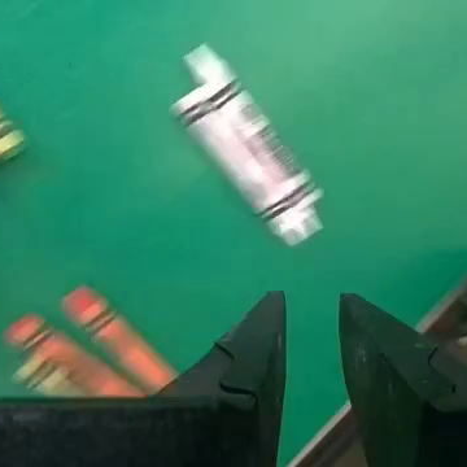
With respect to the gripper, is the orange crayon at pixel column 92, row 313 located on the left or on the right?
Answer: Left, that's it.
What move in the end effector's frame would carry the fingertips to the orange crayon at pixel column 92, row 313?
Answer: It's 9.7 centimeters left, 4.6 centimeters down and 7.7 centimeters forward.
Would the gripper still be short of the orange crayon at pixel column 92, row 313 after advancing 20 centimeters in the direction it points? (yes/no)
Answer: no
